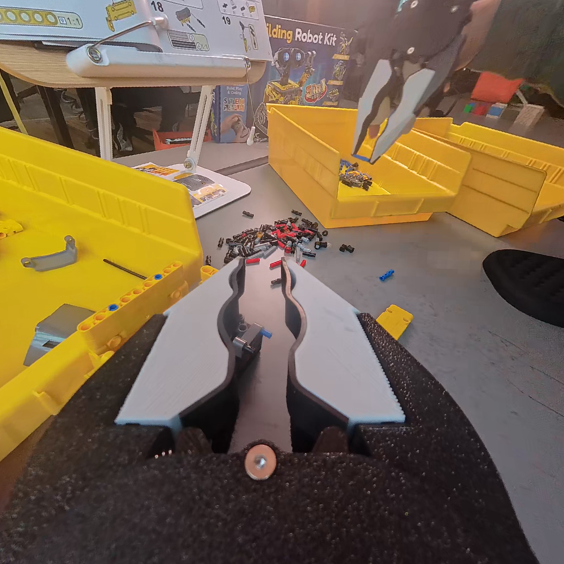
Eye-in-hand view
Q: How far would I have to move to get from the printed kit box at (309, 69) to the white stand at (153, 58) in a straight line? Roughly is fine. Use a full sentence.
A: Measured point to point, the printed kit box at (309, 69) and the white stand at (153, 58) are 19 inches apart.
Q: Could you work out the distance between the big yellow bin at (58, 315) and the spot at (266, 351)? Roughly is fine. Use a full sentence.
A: Taking depth into account, the big yellow bin at (58, 315) and the spot at (266, 351) are 6 inches apart.
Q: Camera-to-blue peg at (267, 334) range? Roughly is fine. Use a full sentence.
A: Looking through the camera, the blue peg at (267, 334) is about 8 inches away.
